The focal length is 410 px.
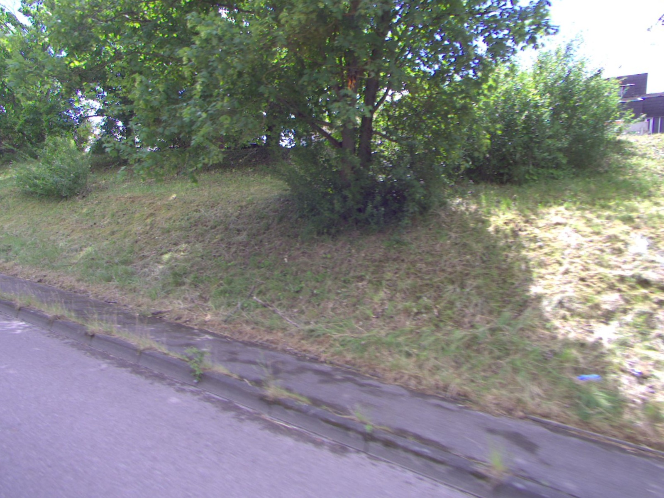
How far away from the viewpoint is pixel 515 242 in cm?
722

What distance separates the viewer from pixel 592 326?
17.6 ft

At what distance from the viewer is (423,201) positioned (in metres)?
8.36

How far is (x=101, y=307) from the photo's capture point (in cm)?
714

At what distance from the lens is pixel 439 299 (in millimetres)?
6428

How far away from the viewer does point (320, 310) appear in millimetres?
6680

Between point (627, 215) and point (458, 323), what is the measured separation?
4.04m

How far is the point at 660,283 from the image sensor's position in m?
5.73

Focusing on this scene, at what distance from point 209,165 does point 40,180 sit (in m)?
13.6

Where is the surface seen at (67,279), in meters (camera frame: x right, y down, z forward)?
(-5.88, 0.65, 8.92)

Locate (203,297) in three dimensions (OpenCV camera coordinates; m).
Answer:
(-2.39, 0.88, 7.54)

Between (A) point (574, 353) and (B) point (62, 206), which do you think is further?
(B) point (62, 206)

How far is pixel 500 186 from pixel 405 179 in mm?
4175

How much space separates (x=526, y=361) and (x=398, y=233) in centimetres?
367

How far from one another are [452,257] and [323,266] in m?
2.36

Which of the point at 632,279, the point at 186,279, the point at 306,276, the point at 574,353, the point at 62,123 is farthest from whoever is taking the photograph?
the point at 62,123

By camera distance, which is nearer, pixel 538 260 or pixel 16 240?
pixel 538 260

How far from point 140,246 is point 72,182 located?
22.2 feet

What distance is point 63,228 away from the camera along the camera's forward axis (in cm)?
1208

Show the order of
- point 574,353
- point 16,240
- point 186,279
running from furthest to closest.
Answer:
point 16,240 > point 186,279 > point 574,353

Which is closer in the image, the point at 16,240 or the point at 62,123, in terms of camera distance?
the point at 16,240

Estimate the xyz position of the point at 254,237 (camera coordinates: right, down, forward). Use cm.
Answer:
(-185, -25, 963)

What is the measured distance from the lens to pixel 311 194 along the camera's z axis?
8.10 meters
